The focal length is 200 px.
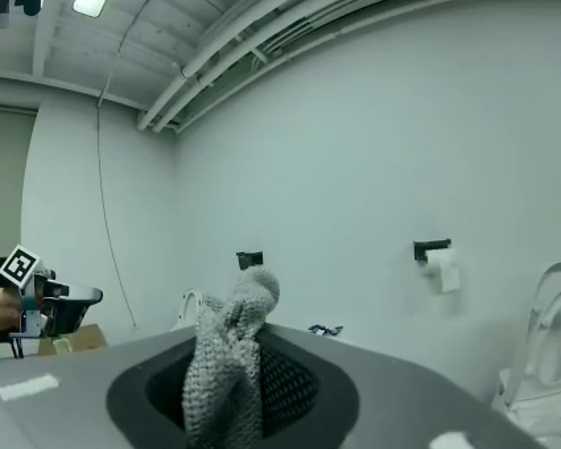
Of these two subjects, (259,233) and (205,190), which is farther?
(205,190)

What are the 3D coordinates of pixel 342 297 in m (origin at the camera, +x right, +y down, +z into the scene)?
(0.380, 0.437, 1.156)

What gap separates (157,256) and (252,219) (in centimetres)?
118.5

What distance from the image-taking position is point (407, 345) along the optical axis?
3.104 ft

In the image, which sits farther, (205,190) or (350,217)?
(205,190)

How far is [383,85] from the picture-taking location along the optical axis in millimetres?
1000

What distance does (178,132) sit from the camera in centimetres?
201.6

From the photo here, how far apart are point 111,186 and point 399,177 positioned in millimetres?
2303

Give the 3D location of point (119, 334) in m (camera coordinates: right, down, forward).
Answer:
(-1.480, 1.072, 1.351)

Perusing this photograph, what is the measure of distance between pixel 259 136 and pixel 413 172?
1085 millimetres

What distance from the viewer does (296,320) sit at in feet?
4.279

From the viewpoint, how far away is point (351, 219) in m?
1.139

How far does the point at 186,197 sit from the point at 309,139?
1423 millimetres

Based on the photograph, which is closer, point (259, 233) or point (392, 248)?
point (392, 248)

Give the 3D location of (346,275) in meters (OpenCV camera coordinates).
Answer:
(0.393, 0.297, 1.149)

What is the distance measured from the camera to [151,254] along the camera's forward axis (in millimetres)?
1766

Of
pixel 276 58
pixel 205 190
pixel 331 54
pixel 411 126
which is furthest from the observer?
pixel 205 190

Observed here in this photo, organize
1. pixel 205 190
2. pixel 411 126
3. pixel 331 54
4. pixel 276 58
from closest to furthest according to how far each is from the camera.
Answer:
1. pixel 411 126
2. pixel 331 54
3. pixel 276 58
4. pixel 205 190

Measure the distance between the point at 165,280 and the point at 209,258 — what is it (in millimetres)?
639

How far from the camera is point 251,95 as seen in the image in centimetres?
150.8

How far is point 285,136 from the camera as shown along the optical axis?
135.2cm

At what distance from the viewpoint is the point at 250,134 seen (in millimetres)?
1519

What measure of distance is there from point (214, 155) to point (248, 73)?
2.613ft
